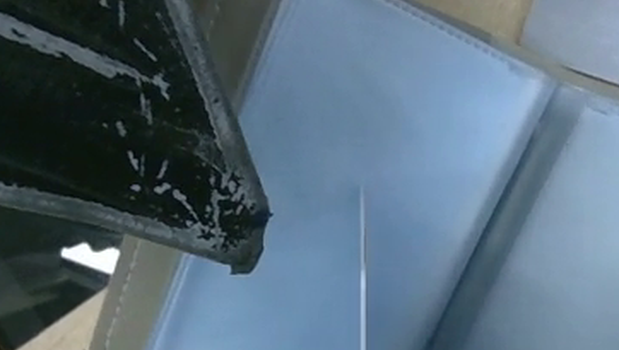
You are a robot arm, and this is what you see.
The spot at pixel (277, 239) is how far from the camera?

16.6 centimetres from the camera.

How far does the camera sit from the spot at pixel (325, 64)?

It's 16.0 centimetres away.

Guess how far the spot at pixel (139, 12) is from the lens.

Looks like 10.9 centimetres.

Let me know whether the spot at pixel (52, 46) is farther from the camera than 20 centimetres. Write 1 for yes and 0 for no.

0

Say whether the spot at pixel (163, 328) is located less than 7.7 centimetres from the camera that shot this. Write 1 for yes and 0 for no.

0

